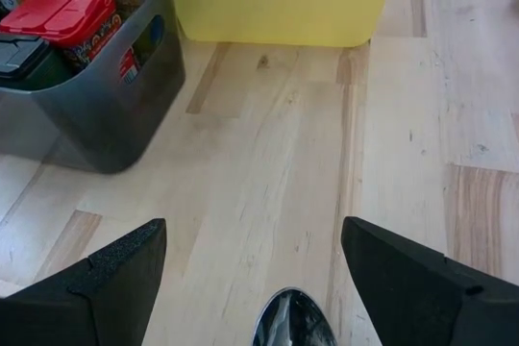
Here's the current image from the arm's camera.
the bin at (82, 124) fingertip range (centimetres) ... 12.6
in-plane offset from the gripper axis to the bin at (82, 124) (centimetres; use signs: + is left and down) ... 9.4, -2.3
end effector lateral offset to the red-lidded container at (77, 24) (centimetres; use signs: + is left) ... 9.3
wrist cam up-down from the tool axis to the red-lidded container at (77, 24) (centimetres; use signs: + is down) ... -7.6
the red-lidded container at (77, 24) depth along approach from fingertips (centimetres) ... 9.3
